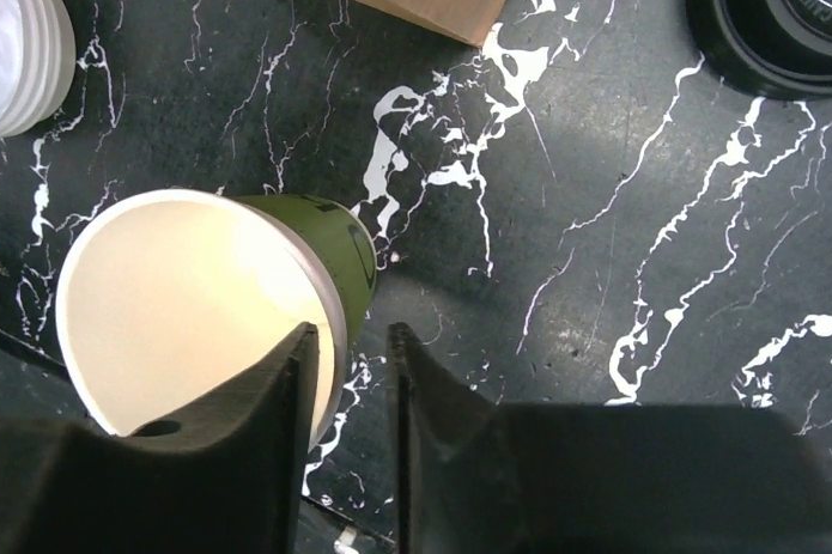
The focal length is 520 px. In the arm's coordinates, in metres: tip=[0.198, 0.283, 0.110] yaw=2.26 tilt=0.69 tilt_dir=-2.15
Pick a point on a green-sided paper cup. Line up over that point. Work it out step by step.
Green-sided paper cup: at (200, 272)
Spot straight below the gripper: (348, 333)
Error right in the image ≈ -0.058 m
Error up in the image ≈ 0.011 m
Image right, in the arm's axes = (cos(yaw), sin(yaw)) = (cos(2.26), sin(2.26)) = (-0.636, 0.772)
Image up, in the arm's axes = (-sin(yaw), cos(yaw)) = (-0.772, -0.636)
Move = error right × image right + error up × image up = -0.058 × (-0.636, 0.772) + 0.011 × (-0.772, -0.636) = (0.028, -0.052) m
Target = tip + move = (0.198, 0.283) + (0.028, -0.052) = (0.226, 0.231) m
Distance to move = √(0.028² + (-0.052)²) = 0.059 m
Lined up before the move (within 0.02 m)? 0.059 ≥ 0.02, so no
